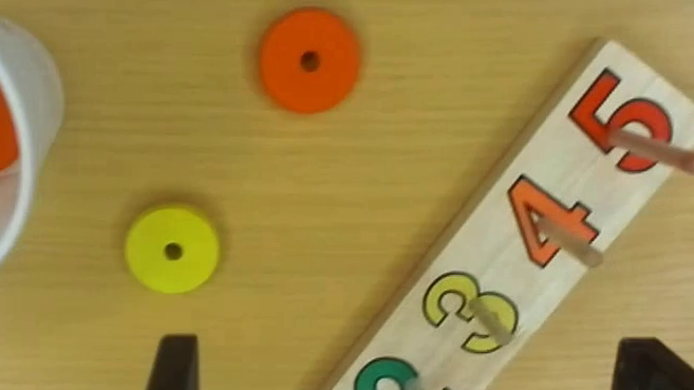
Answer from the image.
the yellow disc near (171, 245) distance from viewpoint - 0.31 m
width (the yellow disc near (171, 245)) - 0.04 m
